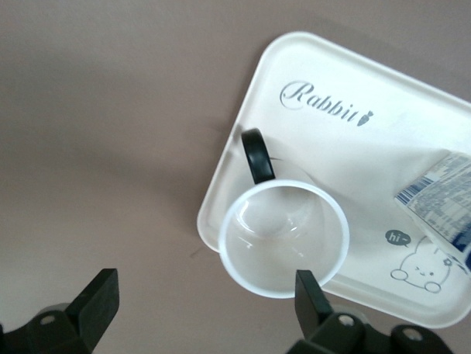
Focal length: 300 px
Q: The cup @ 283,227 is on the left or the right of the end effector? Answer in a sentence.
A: Relative to the end effector, the cup @ 283,227 falls on the right.
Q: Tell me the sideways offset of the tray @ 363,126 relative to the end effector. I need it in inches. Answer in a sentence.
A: With respect to the gripper tips, the lateral displacement of the tray @ 363,126 is 5.5 inches right.
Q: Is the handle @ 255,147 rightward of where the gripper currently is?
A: Yes
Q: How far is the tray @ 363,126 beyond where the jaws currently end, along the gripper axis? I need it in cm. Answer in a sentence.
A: The approach-axis offset between the TCP and the tray @ 363,126 is 12.5 centimeters.
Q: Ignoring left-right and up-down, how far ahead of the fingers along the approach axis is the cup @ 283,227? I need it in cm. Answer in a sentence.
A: Ignoring sideways offset, the cup @ 283,227 is ahead of the fingertips along the gripper's pointing direction by 14.4 centimeters.
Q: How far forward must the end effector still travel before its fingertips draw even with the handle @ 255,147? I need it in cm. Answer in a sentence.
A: In the gripper's forward direction, the gap from the tips to the handle @ 255,147 measures 6.1 centimeters.
